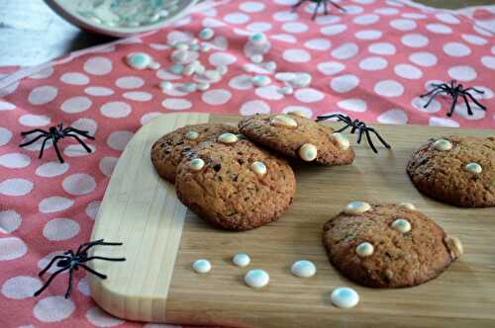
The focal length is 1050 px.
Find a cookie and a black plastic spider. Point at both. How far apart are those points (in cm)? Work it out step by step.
Cookie: at (388, 245), depth ≈ 51.4 cm
Black plastic spider: at (76, 263), depth ≈ 52.8 cm
Gap across the image ≈ 15.6 cm
Depth gap = 52.8 - 51.4 = 1.4 cm
Straight-line distance = √(gap across the image² + depth gap²) = √(15.6² + 1.4²) = 15.7 cm
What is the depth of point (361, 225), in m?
0.53
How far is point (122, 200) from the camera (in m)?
0.57
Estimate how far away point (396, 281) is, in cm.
50.5
